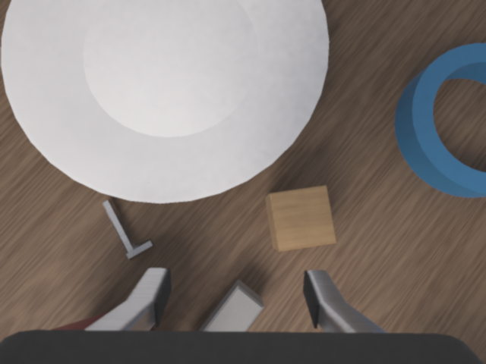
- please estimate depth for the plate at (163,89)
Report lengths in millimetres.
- 228 millimetres
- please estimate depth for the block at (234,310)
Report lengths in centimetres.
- 18.9 centimetres
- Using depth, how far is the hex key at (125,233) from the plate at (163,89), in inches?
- 4.2 inches
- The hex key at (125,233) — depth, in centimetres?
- 21.3 centimetres
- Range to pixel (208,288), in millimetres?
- 215 millimetres
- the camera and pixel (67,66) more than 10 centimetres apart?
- yep
